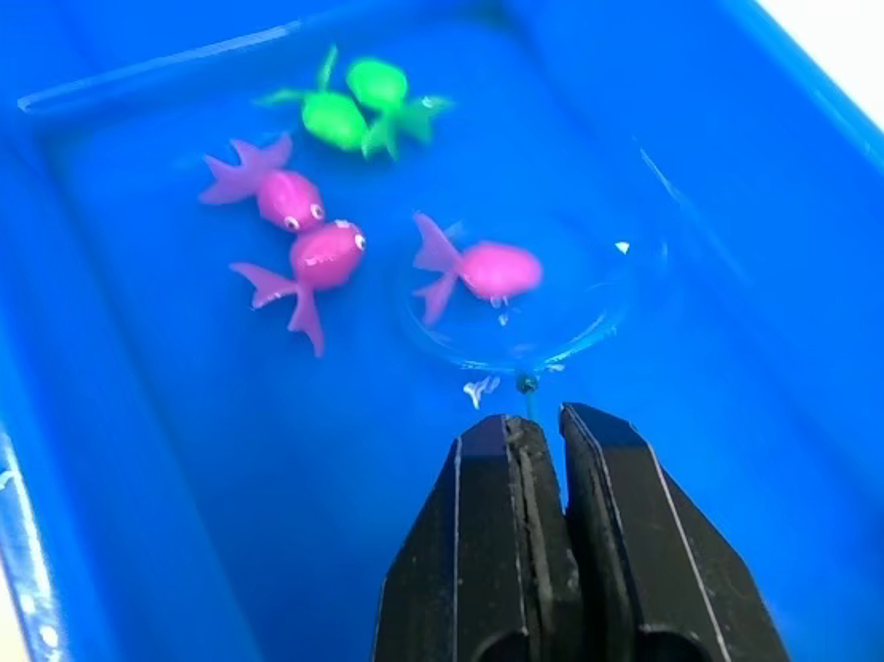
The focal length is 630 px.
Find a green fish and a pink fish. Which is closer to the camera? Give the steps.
Green fish: at (379, 86), depth: about 19.8 cm
Pink fish: at (290, 206), depth: about 17.6 cm
Depths: 17.6 < 19.8
Closer to the camera: pink fish
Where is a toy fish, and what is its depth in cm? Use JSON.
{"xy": [327, 253], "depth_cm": 17.1}
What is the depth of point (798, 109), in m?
0.151
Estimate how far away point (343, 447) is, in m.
0.161
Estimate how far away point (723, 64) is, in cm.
16.5
